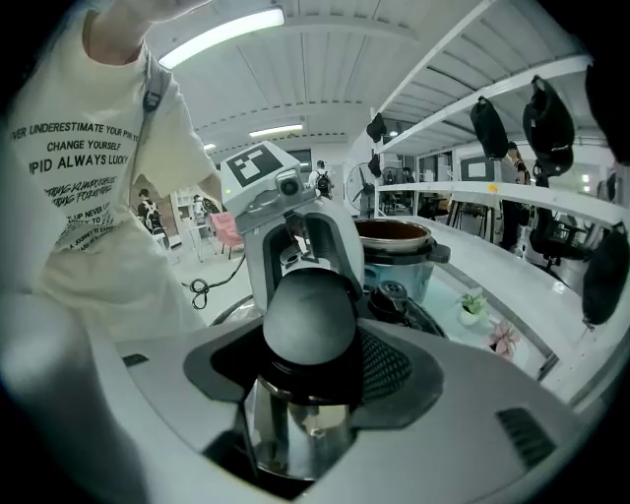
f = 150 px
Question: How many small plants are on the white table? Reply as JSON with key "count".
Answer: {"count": 2}

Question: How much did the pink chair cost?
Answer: Can't tell from the photo

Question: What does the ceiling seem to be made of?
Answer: Corrugated metal

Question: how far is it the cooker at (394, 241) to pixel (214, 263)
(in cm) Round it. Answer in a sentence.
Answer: The Euclidean distance from the cooker at (394, 241) to pixel (214, 263) measures 304 centimeters.

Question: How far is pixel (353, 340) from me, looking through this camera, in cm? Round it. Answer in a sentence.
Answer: From the lens, pixel (353, 340) is about 7 centimeters away.

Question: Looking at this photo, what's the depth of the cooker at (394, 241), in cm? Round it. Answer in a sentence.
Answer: The distance between the camera and the cooker at (394, 241) comes out to 24 centimeters.

